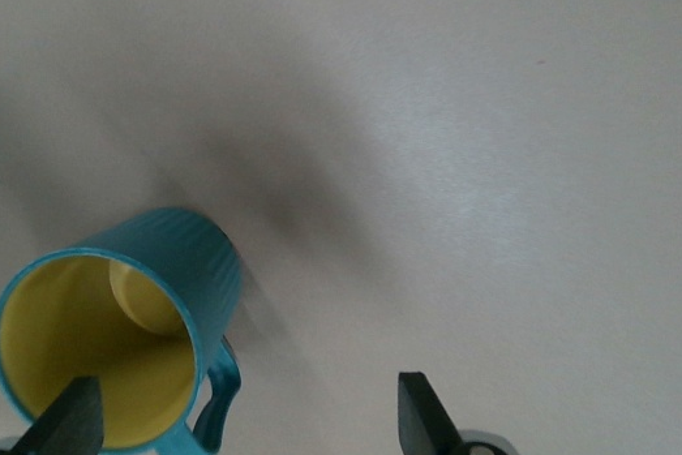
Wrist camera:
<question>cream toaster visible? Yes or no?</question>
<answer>no</answer>
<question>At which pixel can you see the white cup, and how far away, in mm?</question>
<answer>no white cup in this image</answer>
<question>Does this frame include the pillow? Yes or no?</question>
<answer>no</answer>
<question>In gripper-forward terms, how far away is the cup near (125, 316) from the tips, in mm? No need to be exact. Number only.</question>
<answer>109</answer>
